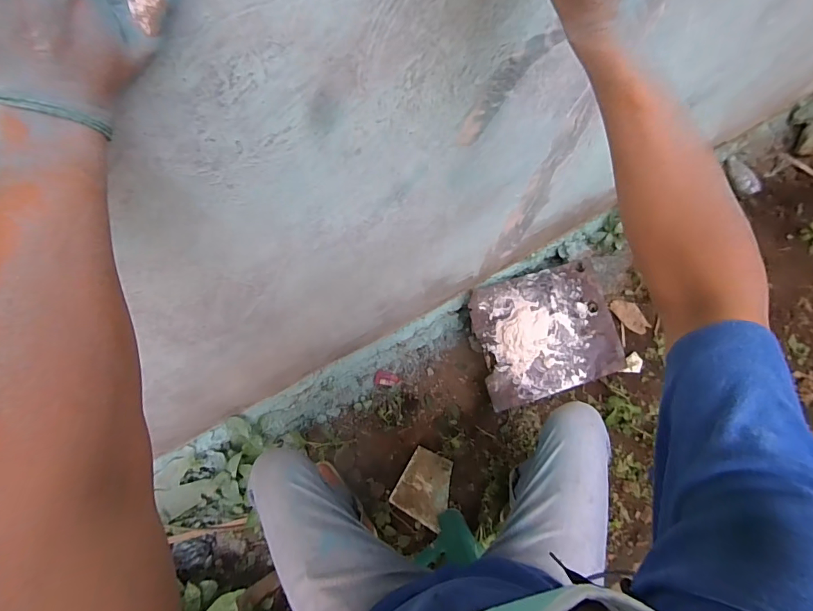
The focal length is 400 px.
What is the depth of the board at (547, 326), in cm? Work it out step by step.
Opposite edges: (483, 352), (611, 313)
True span ≈ 38.5 cm
Apparent span = √((611 − 483)² + (352 − 313)²) = 134 px
Distance = focal length × true span / apparent span = 400 × 38.5 / 134 = 114.9 cm
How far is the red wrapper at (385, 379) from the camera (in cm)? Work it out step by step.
Opposite edges: (374, 377), (400, 380)
True span ≈ 7.9 cm
Apparent span = √((400 − 374)² + (380 − 377)²) = 26 px
Distance = focal length × true span / apparent span = 400 × 7.9 / 26 = 121.5 cm
